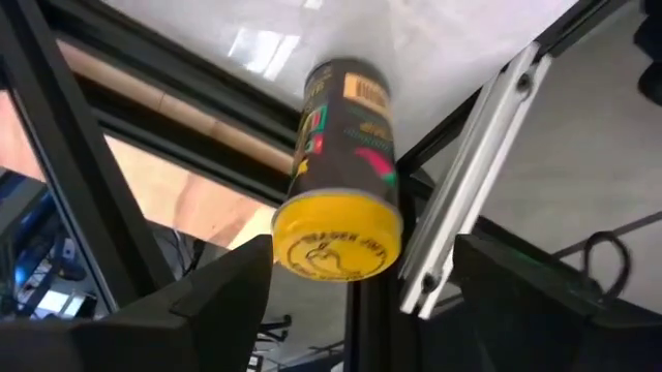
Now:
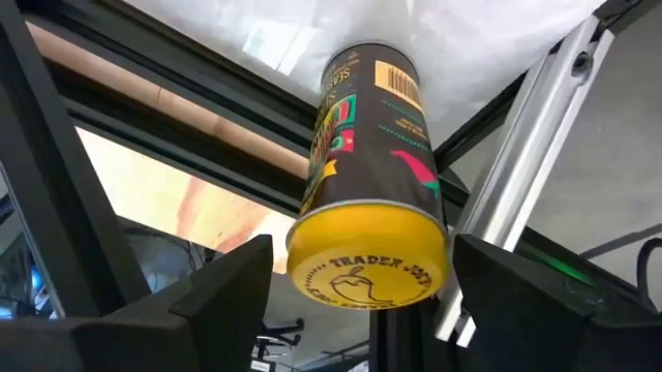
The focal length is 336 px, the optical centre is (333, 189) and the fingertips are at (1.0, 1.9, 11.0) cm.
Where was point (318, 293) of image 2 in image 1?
[299, 267]
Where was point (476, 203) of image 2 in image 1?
[437, 197]
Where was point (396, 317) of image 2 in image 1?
[369, 292]
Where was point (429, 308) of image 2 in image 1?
[396, 284]
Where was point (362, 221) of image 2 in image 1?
[331, 205]
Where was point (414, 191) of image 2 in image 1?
[374, 182]
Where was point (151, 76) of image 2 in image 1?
[155, 84]
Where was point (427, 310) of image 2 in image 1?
[394, 286]
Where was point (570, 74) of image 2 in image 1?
[515, 91]
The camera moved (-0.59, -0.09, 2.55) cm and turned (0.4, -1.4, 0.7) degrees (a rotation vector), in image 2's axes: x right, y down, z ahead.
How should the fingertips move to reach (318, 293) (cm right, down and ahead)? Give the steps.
In image 1: (299, 267)
Lens distortion: small
With the camera's turn undone = (299, 267) rotated by (-0.4, 1.4, -0.7) degrees = (308, 270)
Disparity in y = 270 − 293 = -23 px
Pixels from centre = 270 − 189 = 81 px
Depth = (focal length × move down − pixels from centre × move ahead) ÷ disparity = (336 × (-0.09) − 81 × 2.55) ÷ (-23) = (-30.24 − 206.55) ÷ (-23) = -236.79 ÷ (-23) = 10.3 cm
Right of the camera = (x − centre x) × depth ÷ focal length = (318 − 333) × 10.3 ÷ 336 = -0.5 cm
Down from the camera = (y − centre y) × depth ÷ focal length = (293 − 189) × 10.3 ÷ 336 = 3.2 cm
From the fingertips = (right, down, depth) − fingertips = (-0.5, 3.2, 10.3) − (1.0, 1.9, 11.0) = (-1.5, 1.3, -0.7) cm
Between the fingers? yes
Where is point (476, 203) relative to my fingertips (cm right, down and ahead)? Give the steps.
In image 1: (437, 197)
Lens distortion: small
With the camera's turn undone = (437, 197) rotated by (-0.4, 1.4, -0.7) degrees = (446, 198)
Disparity in x = 446 − 476 = -30 px
Pixels from centre = 446 − 333 = 113 px
Depth = (focal length × move right − pixels from centre × move ahead) ÷ disparity = (336 × (-0.59) − 113 × 2.55) ÷ (-30) = (-198.24 − 288.15) ÷ (-30) = -486.39 ÷ (-30) = 16.2 cm
Right of the camera = (x − centre x) × depth ÷ focal length = (476 − 333) × 16.2 ÷ 336 = 6.9 cm
Down from the camera = (y − centre y) × depth ÷ focal length = (203 − 189) × 16.2 ÷ 336 = 0.7 cm
From the fingertips = (right, down, depth) − fingertips = (6.9, 0.7, 16.2) − (1.0, 1.9, 11.0) = (5.9, -1.2, 5.2) cm
Between the fingers? no
